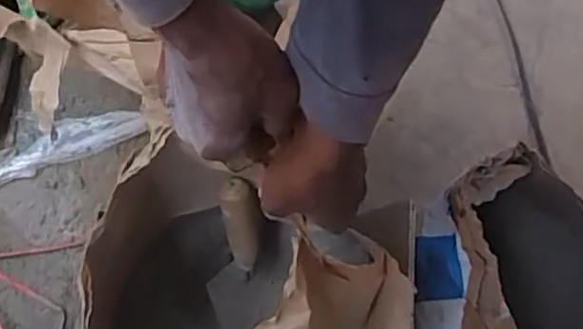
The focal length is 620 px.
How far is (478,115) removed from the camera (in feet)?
3.449

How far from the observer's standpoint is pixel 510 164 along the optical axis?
2.712 feet

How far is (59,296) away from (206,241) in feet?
0.931

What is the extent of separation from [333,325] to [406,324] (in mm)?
161

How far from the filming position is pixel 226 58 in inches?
14.90

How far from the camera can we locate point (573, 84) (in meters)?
1.087

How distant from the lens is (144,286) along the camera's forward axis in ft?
2.329

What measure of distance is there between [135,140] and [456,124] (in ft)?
1.696

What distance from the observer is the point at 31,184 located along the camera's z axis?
89.7cm

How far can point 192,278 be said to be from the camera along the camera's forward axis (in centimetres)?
75.1

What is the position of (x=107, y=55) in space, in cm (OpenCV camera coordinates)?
(-16.9, -9.9, 55.5)

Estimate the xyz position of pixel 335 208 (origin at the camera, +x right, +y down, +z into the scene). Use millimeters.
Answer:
(33, 35, 505)

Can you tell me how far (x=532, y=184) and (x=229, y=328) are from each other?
0.455 metres

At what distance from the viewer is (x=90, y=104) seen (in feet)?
3.064

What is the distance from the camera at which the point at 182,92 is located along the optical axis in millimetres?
412

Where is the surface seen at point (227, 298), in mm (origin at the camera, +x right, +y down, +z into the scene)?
(-83, 170, 780)

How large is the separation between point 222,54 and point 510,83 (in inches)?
32.05
